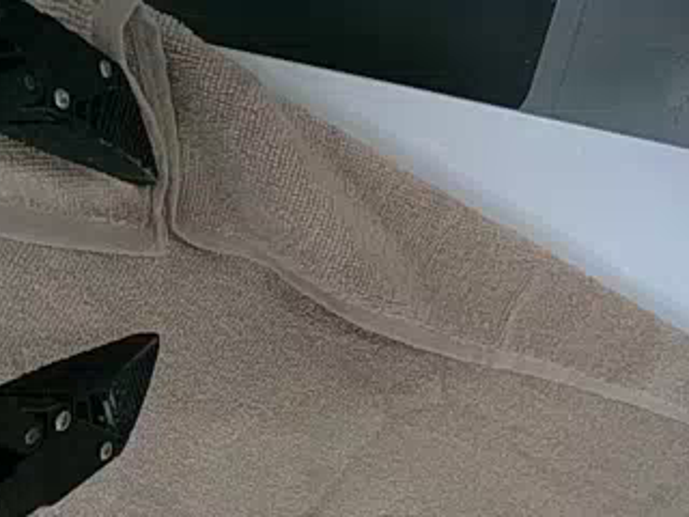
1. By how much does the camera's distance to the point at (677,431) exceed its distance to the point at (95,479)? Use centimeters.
7.9 cm
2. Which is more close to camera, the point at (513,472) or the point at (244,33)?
The point at (244,33)
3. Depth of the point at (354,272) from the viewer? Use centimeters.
21.9 cm
